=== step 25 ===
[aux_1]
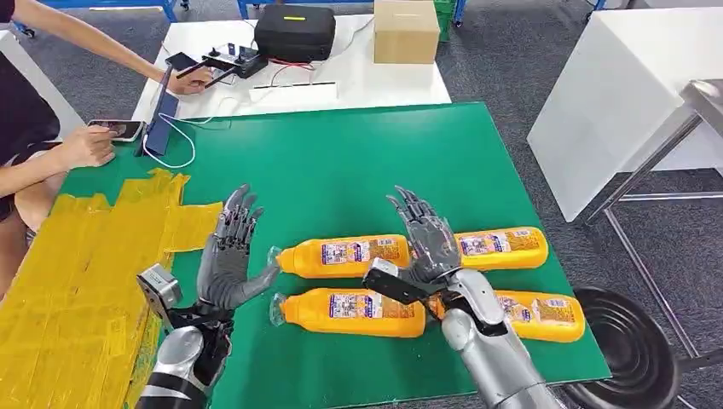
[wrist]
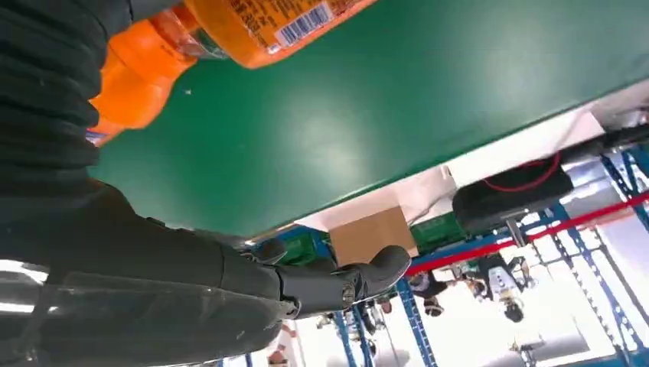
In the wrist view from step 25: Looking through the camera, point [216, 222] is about 60.0 centimeters away.
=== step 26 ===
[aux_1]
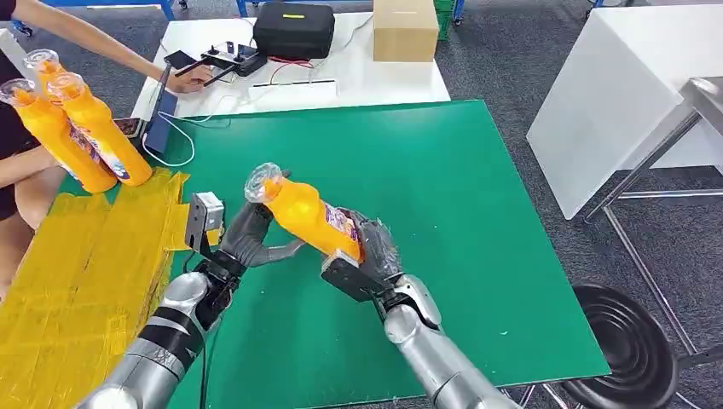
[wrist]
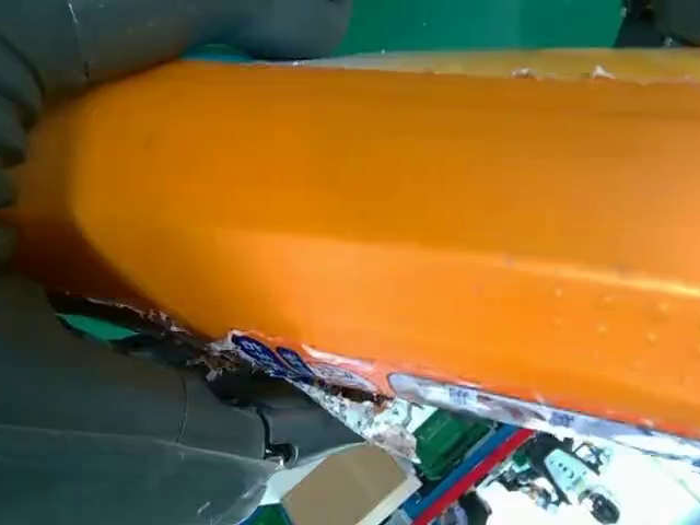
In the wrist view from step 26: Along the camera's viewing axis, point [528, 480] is 393.3 centimeters out.
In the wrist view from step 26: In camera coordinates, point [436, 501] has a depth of 207.3 centimeters.
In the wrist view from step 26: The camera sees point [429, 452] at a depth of 221.4 centimeters.
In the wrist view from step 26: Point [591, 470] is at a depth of 395.3 centimeters.
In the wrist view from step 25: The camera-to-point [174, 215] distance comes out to 51.9 centimeters.
